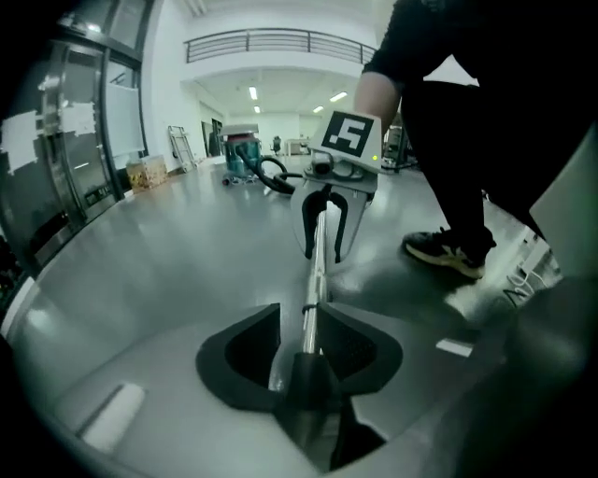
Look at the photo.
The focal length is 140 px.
Q: Estimate depth: the point at x=249, y=248.
A: approx. 39.6 cm
Q: What's the straight distance from the point at x=192, y=206 over to the point at x=325, y=159?
A: approx. 85.1 cm
Q: What distance separates the point at x=278, y=113 from the camera?
A: approx. 591.0 cm
